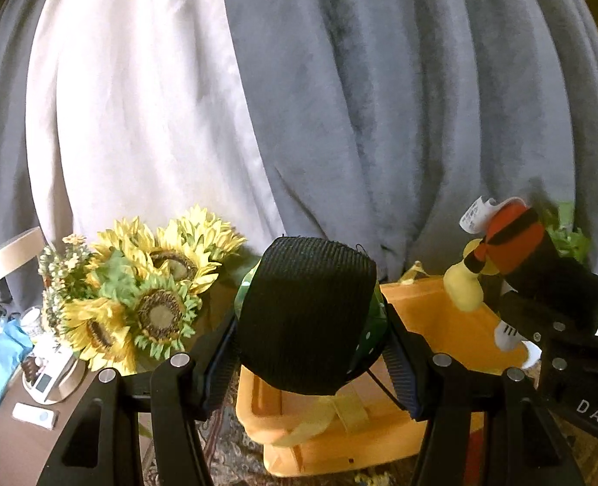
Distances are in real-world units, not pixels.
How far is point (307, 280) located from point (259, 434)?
180mm

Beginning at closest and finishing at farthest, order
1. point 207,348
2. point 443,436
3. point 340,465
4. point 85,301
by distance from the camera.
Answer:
point 443,436 → point 207,348 → point 85,301 → point 340,465

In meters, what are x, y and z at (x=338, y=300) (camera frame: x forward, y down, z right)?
(0.077, 0.017, 0.012)

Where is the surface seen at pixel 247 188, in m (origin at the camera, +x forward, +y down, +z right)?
(0.386, -0.081, -0.077)

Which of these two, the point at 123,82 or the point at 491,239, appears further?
the point at 123,82

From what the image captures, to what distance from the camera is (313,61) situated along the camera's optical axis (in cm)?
26.7

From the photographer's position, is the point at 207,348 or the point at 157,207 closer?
the point at 207,348

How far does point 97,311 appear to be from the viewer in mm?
165

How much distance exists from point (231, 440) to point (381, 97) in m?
0.486

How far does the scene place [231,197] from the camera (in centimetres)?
36.0

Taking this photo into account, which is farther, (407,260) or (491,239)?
(407,260)

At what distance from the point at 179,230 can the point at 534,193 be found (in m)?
0.513

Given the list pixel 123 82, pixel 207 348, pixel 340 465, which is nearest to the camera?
pixel 207 348

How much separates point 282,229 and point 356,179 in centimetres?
17.7

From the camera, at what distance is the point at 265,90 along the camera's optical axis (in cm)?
33.2

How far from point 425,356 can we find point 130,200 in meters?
0.426

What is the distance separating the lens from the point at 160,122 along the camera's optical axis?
0.320m

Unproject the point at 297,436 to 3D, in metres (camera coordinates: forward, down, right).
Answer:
(0.167, 0.151, -0.003)

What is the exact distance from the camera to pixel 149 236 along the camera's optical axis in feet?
0.888

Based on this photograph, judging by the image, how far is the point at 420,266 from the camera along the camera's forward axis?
0.339 m

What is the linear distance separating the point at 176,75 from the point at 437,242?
443 millimetres

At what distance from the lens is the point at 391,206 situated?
1.215 feet

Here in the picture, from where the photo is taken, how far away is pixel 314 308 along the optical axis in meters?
0.076
